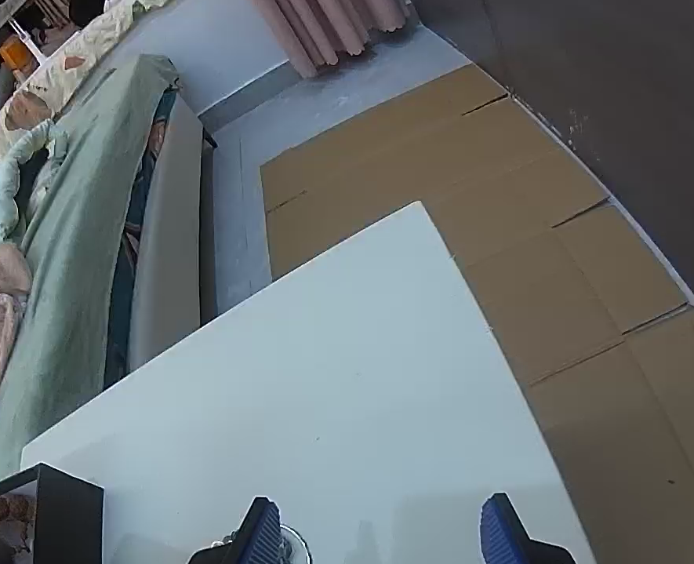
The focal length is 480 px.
What depth would a depth sensor at the camera report for the point at (554, 528)? Tell me briefly.
Answer: Maybe 16 centimeters.
How far does the point at (315, 143) lie from the point of view of this shot? Tell me briefly.
Answer: The point at (315, 143) sits about 131 centimeters away.
Which is further off, the point at (523, 296) or the point at (439, 194)? Tell me briefly.
Answer: I think the point at (439, 194).
Compare the point at (258, 449) with the point at (546, 505): which one is closer to the camera? Tell me briefly.
Answer: The point at (546, 505) is closer to the camera.
I'd like to know the distance between the point at (439, 194) and the point at (523, 296). Tell me briefly.
Answer: 32 centimeters or so.
